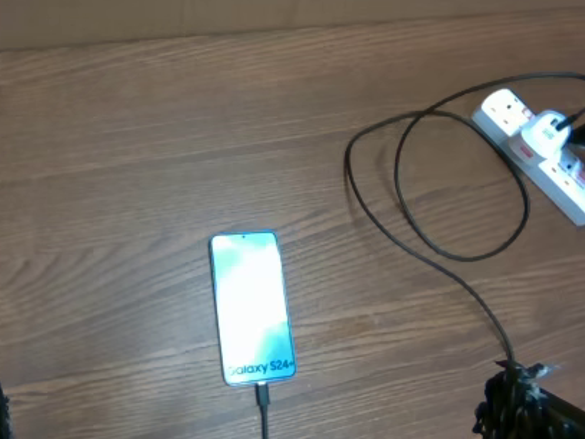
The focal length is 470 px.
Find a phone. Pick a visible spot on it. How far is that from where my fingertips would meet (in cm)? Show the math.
Where the fingertips would meet: pixel (228, 403), depth ≈ 9.5 cm
Phone: pixel (249, 285), depth ≈ 50.0 cm
Ahead = object depth − fingertip depth = 50.0 − 9.5 = 40.5 cm
Right of the fingertips ≈ 1.8 cm
Down from the fingertips ≈ 1.7 cm
Straight-line distance = √(ahead² + right² + down²) = √(40.5² + 1.8² + 1.7²) = 40.6 cm
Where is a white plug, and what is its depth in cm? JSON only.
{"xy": [526, 136], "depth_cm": 56.7}
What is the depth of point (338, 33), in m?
0.63
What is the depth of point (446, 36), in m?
0.66
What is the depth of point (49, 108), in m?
0.53
